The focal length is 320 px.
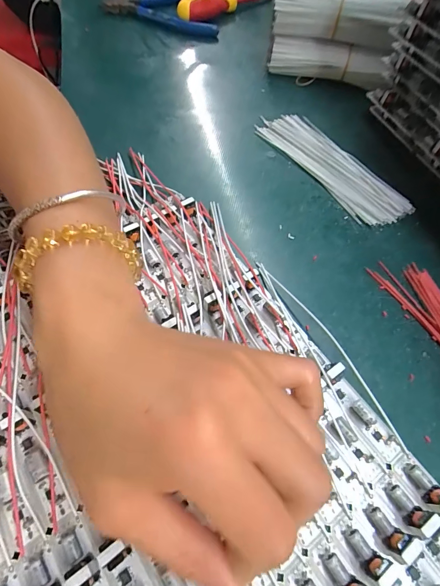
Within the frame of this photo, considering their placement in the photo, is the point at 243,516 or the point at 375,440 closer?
the point at 243,516

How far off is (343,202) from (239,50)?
24.1 cm

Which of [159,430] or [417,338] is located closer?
[159,430]

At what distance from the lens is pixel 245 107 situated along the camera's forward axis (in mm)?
311

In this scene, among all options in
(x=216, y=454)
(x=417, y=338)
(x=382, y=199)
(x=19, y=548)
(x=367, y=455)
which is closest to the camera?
(x=216, y=454)

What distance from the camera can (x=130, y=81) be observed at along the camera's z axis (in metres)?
0.324

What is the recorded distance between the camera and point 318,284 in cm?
22.4

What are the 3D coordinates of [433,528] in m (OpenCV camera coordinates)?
(0.097, 0.107, 0.146)

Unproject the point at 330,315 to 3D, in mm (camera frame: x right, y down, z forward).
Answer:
(73, 15, 212)

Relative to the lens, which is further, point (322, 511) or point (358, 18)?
point (358, 18)

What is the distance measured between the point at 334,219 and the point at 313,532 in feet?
0.664

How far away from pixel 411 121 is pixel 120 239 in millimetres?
284

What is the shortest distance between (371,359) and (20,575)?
0.678ft

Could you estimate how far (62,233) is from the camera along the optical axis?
144 mm

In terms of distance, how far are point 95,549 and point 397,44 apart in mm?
413

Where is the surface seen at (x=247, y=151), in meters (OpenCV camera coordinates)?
(0.025, -0.126, 0.286)

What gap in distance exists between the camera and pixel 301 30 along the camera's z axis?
12.29 inches

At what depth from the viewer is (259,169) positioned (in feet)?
0.901

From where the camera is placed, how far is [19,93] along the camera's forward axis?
0.197 m

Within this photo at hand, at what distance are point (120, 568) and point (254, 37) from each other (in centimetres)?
48.3

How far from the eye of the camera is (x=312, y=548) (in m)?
0.150

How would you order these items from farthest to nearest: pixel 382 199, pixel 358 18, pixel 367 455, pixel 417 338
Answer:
1. pixel 358 18
2. pixel 382 199
3. pixel 417 338
4. pixel 367 455

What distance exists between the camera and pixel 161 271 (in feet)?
0.714
